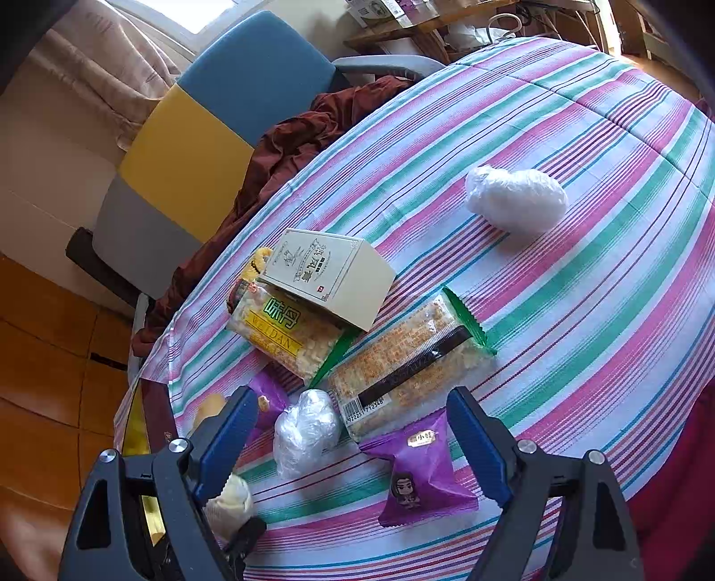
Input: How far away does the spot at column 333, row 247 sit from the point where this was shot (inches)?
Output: 7.4
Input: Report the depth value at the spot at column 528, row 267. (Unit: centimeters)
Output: 15.2
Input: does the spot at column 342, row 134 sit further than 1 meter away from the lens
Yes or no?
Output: no
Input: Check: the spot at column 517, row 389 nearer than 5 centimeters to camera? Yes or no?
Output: no
